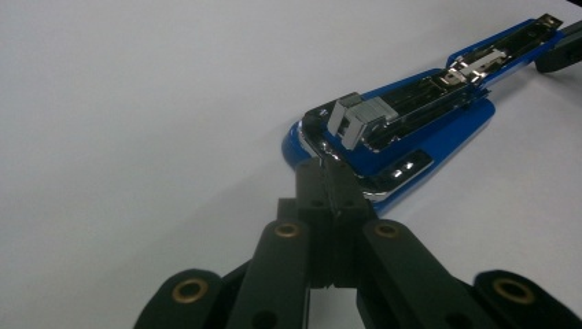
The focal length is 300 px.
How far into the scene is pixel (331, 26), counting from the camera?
approximately 22.1 cm

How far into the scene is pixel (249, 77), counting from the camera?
approximately 17.0 cm

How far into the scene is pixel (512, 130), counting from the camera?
approximately 18.8 cm

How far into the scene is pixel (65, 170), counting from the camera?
approximately 11.7 cm

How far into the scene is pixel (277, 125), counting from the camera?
approximately 15.2 cm

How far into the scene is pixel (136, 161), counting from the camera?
approximately 12.5 cm

